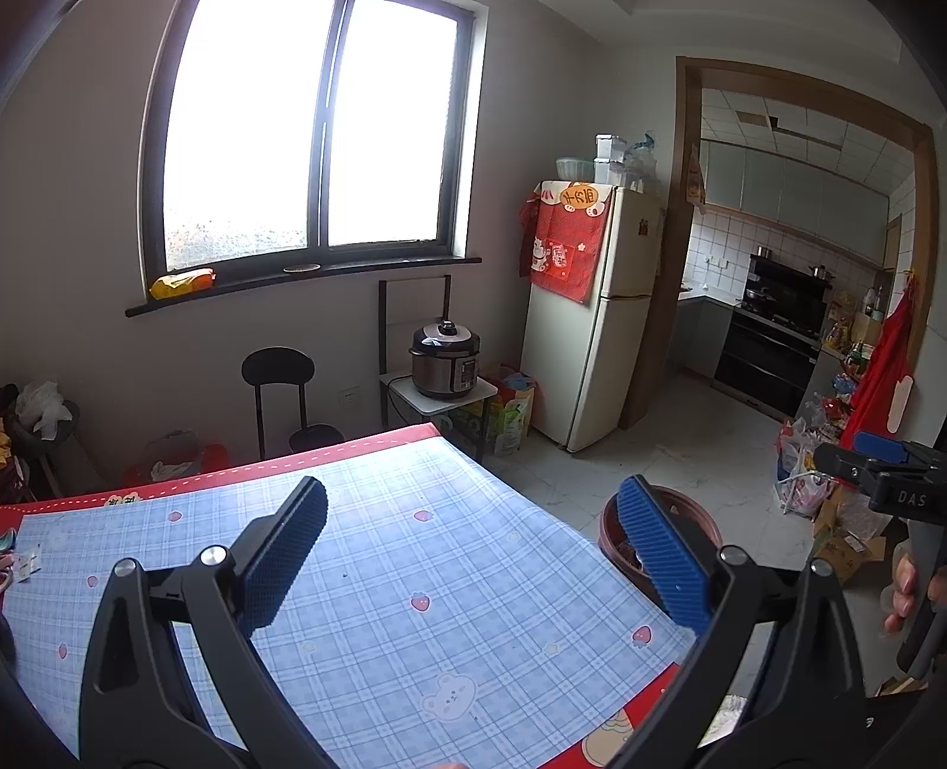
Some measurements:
[request] To slide the cream refrigerator toward the pressure cooker, which way do I push it, right or left, from the camera's view?
[reply] left
[request] Which way, right or left in the image, would the cream refrigerator be shoved if the pressure cooker were pushed straight into it?
[reply] right
